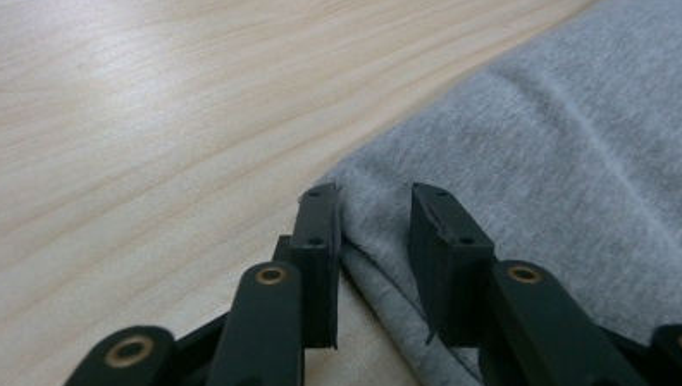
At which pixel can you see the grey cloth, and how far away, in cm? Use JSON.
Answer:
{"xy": [564, 155], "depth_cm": 12.0}

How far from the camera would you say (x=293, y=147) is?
0.444 ft

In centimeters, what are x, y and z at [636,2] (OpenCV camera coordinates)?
(14.5, -9.4, 18.0)

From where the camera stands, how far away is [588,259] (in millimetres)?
99

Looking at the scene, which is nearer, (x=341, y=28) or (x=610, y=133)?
(x=610, y=133)

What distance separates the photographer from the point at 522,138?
124 millimetres

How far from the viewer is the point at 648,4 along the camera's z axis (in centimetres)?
17.9

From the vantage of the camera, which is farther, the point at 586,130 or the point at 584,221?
the point at 586,130

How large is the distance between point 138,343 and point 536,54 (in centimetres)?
17.1

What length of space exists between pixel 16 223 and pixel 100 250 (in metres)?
0.027

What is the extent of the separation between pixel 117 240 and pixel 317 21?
125 millimetres

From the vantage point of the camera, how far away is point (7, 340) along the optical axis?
0.096 meters

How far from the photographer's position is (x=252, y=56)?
157 mm

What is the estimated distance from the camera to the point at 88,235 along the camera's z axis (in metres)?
0.112

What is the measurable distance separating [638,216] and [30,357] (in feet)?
0.556

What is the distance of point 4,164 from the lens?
12.1cm

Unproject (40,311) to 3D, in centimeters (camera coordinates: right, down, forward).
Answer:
(-8.0, 3.2, 10.0)
